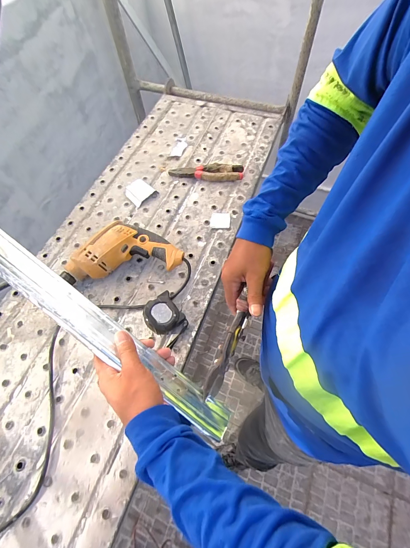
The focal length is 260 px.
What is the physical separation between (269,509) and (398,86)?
346mm

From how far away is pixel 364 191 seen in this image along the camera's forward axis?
19.8 centimetres

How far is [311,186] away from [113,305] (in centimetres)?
41.6

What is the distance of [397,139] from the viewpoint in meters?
0.173

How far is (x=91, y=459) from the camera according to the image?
16.05 inches

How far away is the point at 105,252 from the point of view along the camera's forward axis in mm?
509

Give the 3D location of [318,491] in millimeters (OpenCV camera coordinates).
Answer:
(480, 918, 1088)

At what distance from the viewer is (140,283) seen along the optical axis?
1.778 feet

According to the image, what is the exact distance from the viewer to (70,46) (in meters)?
0.782

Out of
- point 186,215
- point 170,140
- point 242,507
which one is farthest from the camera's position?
point 170,140

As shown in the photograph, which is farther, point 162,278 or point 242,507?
point 162,278

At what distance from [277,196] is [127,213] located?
0.423 m

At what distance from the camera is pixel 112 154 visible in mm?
1130

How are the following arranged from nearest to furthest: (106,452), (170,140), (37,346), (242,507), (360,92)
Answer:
(242,507) → (360,92) → (106,452) → (37,346) → (170,140)

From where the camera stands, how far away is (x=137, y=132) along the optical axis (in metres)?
0.787

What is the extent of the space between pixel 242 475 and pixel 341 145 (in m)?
1.287

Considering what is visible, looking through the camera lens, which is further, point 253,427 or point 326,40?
point 326,40

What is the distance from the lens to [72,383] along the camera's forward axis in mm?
455

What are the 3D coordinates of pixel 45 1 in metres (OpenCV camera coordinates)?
(-0.411, -0.698, 0.661)

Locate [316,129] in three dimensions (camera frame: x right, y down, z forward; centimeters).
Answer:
(14.3, -18.6, 33.1)

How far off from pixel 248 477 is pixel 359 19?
1.876 m

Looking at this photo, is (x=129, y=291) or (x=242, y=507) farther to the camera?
(x=129, y=291)

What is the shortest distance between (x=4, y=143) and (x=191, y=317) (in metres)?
0.709
